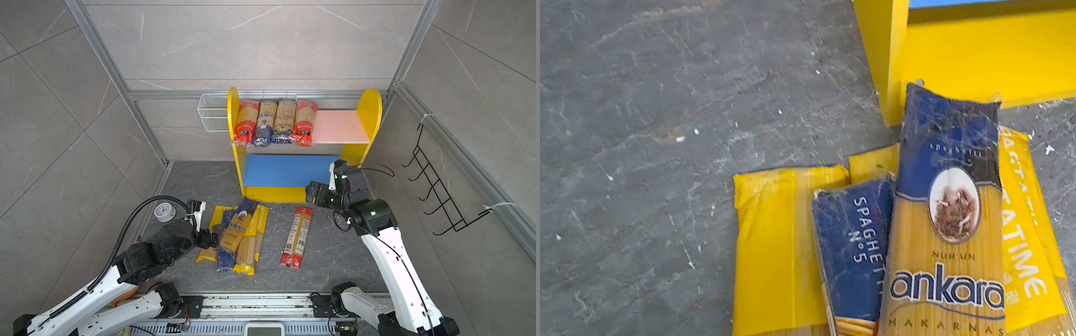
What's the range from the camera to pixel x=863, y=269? 29.6cm
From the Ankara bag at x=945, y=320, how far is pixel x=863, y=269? 6.6cm
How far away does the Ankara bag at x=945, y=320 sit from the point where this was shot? 25.1cm
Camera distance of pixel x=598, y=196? 41.7cm
